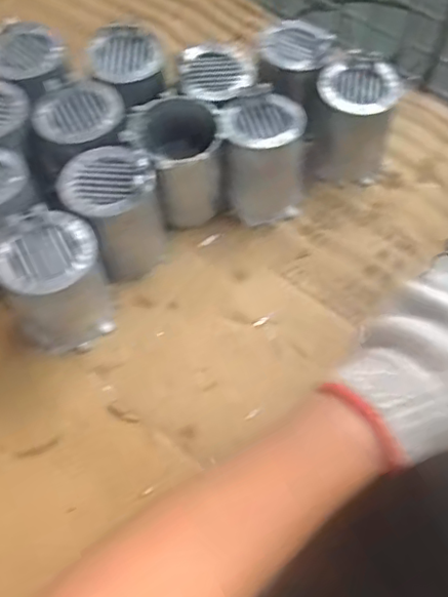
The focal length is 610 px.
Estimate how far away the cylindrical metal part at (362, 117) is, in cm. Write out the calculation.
Opposite edges: (371, 53), (331, 182)
Physical size ≈ 15.8 cm
Apparent size = sqrt((371 - 331)^2 + (182 - 53)^2) = 135 px
Depth = focal length * physical size / apparent size = 610 * 15.8 / 135 = 71.4 cm
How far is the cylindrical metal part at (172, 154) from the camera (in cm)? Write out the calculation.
Opposite edges: (172, 95), (172, 228)
Physical size ≈ 14.5 cm
Apparent size = 228 - 95 = 133 px
Depth = focal length * physical size / apparent size = 610 * 14.5 / 133 = 66.5 cm
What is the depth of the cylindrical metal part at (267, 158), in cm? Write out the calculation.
Opposite edges: (261, 92), (274, 222)
Physical size ≈ 14.6 cm
Apparent size = sqrt((274 - 261)^2 + (222 - 92)^2) = 131 px
Depth = focal length * physical size / apparent size = 610 * 14.6 / 131 = 68.0 cm
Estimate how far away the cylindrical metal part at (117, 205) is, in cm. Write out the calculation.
Opposite edges: (82, 152), (156, 266)
Physical size ≈ 13.9 cm
Apparent size = sqrt((156 - 82)^2 + (266 - 152)^2) = 136 px
Depth = focal length * physical size / apparent size = 610 * 13.9 / 136 = 62.3 cm
